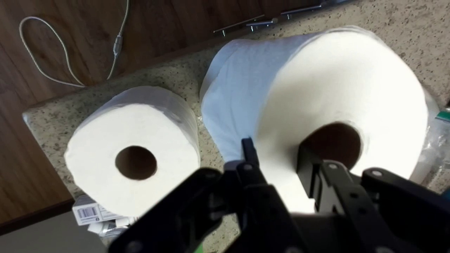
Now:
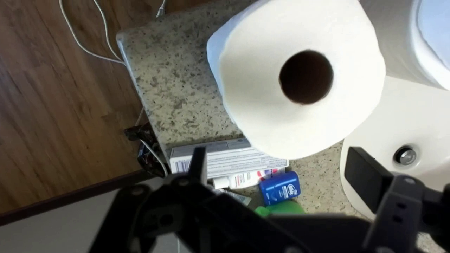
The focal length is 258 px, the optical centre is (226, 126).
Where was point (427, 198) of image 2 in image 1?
on the gripper
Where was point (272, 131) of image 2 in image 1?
[119, 199]
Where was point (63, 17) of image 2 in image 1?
[25, 47]
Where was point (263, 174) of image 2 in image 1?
hidden
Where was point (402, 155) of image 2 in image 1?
hidden
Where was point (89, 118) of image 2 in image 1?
hidden
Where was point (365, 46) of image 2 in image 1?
[174, 140]
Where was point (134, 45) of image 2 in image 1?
[36, 121]
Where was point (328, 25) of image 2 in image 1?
[142, 130]
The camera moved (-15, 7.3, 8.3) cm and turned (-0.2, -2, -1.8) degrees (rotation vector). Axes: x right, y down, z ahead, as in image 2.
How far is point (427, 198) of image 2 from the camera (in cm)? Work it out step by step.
Same point in image 1: it moves with the camera, so can't triangulate
Depth ≈ 11.1 cm
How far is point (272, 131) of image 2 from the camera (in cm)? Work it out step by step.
Same point in image 1: (119, 199)
Lens distortion: small
Corrected for the turn = (119, 199) rotated by (0.2, 2, 1.8) degrees = (127, 194)
Shift in x = 127 − 272 = -145 px
Pixels from centre = 127 − 226 = -99 px
Depth = (focal length × move right − pixels from centre × move ahead) ÷ shift = (258 × (-15) − (-99) × 8.3) ÷ (-145) = (-3870 − (-821.7)) ÷ (-145) = -3048.3 ÷ (-145) = 21.0 cm
